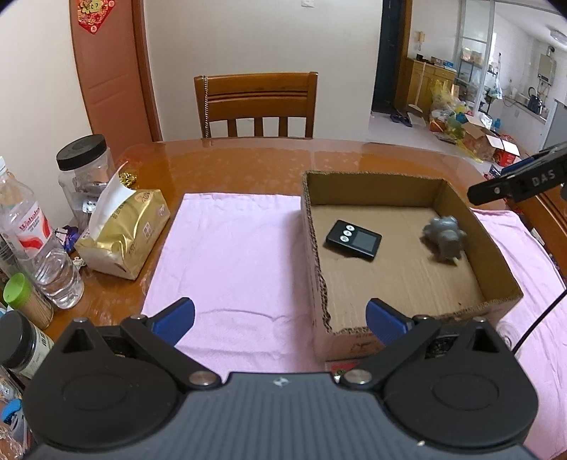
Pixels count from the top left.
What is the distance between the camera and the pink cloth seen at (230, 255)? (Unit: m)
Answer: ~0.34 m
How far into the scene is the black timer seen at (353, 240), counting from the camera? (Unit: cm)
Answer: ~33 cm
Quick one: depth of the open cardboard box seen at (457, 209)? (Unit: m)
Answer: ~0.34 m
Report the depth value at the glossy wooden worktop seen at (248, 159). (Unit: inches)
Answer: ~21 in
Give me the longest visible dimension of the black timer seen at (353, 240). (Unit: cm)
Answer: ~7 cm
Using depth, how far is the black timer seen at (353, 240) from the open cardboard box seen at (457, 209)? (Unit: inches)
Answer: ~7 in
